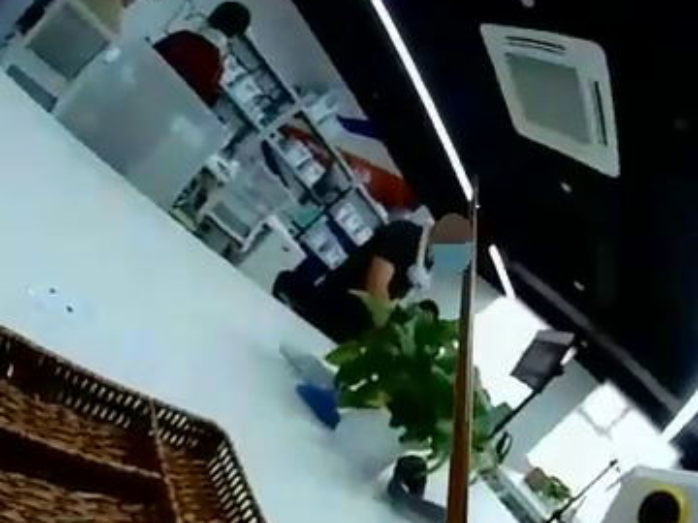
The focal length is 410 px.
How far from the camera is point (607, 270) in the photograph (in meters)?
3.344

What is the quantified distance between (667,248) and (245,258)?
315.0cm

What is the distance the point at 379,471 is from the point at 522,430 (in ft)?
16.538

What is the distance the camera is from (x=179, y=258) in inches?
33.02

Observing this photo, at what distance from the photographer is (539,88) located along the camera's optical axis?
2079 mm

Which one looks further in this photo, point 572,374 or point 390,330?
point 572,374

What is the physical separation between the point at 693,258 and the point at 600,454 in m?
3.298

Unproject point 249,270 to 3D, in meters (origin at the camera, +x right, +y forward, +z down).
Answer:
(-0.743, 2.998, 0.036)

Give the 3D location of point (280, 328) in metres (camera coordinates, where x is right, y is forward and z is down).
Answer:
(-0.184, 1.066, 0.168)

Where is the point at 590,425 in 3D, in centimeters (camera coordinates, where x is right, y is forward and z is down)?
(315.1, 438.2, 208.3)

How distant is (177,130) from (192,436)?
2.944ft

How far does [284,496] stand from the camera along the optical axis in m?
0.447

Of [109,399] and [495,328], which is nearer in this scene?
[109,399]

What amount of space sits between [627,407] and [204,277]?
217.90 inches

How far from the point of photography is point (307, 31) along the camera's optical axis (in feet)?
15.136

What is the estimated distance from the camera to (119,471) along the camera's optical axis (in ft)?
0.787

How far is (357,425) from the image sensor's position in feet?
2.422

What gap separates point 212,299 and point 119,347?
15.34 inches

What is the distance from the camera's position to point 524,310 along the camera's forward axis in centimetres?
558.9

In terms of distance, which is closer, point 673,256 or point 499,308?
point 673,256

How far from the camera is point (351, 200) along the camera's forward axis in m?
5.590

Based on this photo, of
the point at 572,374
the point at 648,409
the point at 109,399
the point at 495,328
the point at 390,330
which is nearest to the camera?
the point at 109,399

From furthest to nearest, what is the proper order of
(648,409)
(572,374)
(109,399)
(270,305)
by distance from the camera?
(572,374)
(648,409)
(270,305)
(109,399)
